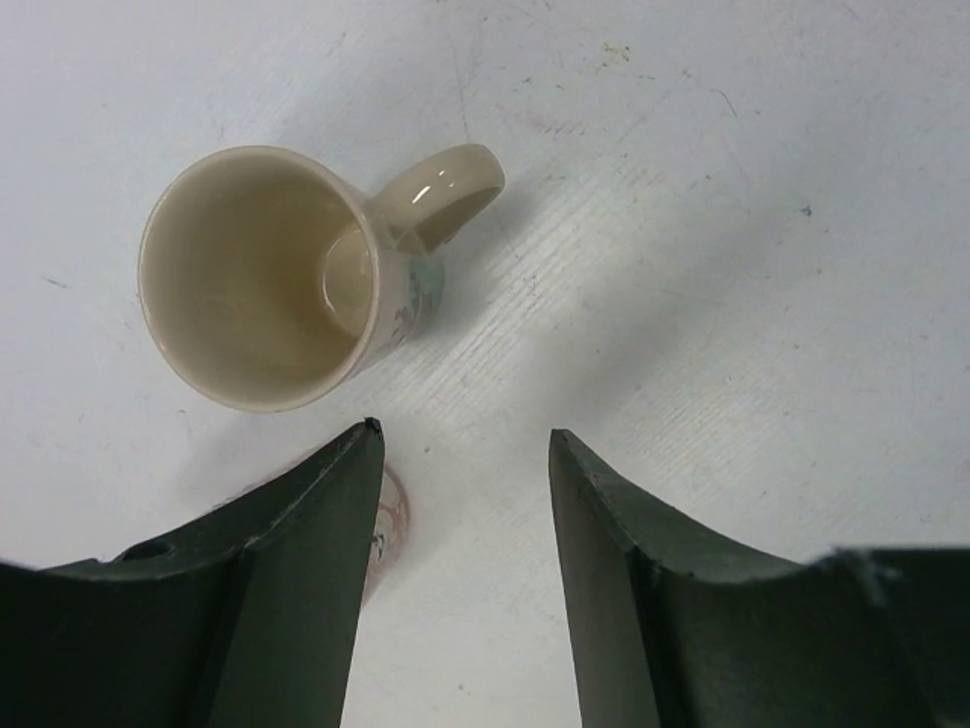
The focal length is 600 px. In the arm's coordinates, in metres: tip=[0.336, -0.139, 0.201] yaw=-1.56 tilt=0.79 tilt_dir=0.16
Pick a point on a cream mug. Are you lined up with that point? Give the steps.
Cream mug: pixel (265, 281)
Where the gripper would land if lowered straight down: (529, 367)
Gap right in the image ≈ -0.119 m
Gap up in the image ≈ 0.044 m
Image right, in the arm's axes = (cos(yaw), sin(yaw)) = (cos(-1.56), sin(-1.56)) = (0.011, -1.000)
Image up, in the arm's axes = (-sin(yaw), cos(yaw)) = (1.000, 0.011)
Move = gap right × image right + gap up × image up = -0.119 × (0.011, -1.000) + 0.044 × (1.000, 0.011) = (0.043, 0.119) m
New position = tip + move = (0.336, -0.139) + (0.043, 0.119) = (0.379, -0.020) m
Length of the move = √(0.043² + 0.119²) = 0.127 m
Lined up (within 0.02 m)? 0.127 ≥ 0.02, so no
